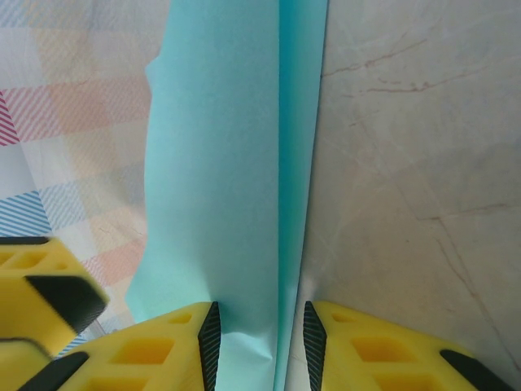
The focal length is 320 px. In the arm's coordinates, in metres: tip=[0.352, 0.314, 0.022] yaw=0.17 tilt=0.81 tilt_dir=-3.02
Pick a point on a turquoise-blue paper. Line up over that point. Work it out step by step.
Turquoise-blue paper: pixel (234, 75)
Spot straight below the gripper: (270, 310)
Error right in the picture ≈ -0.013 m
Error up in the picture ≈ 0.065 m
Picture right, in the arm's axes = (cos(yaw), sin(yaw)) = (cos(0.17), sin(0.17)) = (0.986, 0.169)
Picture up, in the arm's axes = (-sin(yaw), cos(yaw)) = (-0.169, 0.986)
Move = error right · picture right + error up · picture up = -0.013 · (0.986, 0.169) + 0.065 · (-0.169, 0.986) = (-0.024, 0.062) m
Target = tip + move = (0.352, 0.314) + (-0.024, 0.062) = (0.328, 0.376) m
Length of the move = √((-0.024)² + 0.062²) = 0.066 m
Lined up before the move (within 0.02 m)? 0.066 ≥ 0.02, so no
